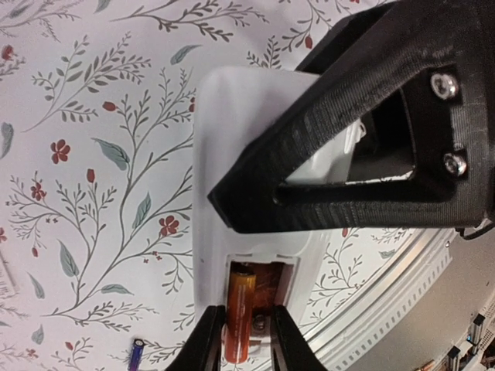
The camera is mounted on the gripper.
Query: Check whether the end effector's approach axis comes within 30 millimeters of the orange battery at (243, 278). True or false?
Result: true
